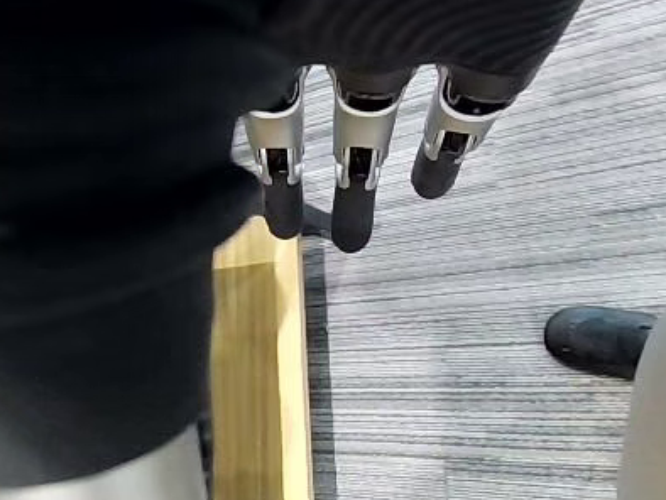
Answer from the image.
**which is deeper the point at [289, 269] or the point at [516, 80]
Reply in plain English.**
I'd go with the point at [289, 269].

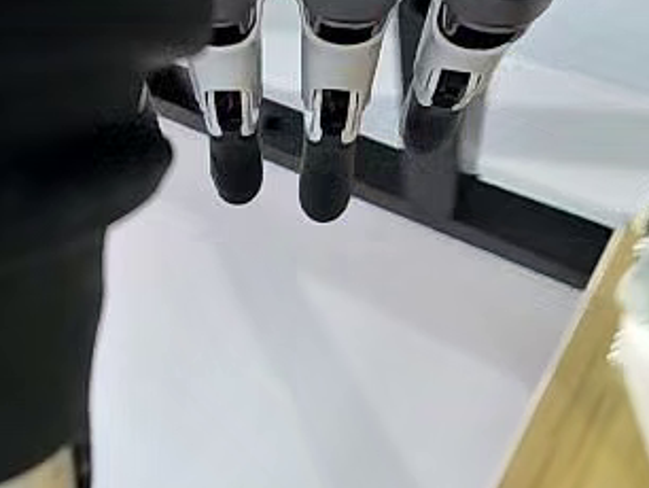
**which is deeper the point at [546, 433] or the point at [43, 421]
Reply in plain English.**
I'd go with the point at [546, 433].

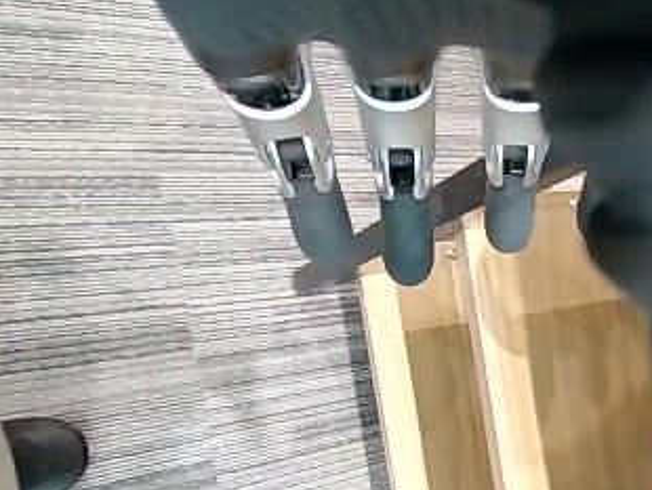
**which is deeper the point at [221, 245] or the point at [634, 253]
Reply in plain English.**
I'd go with the point at [221, 245].

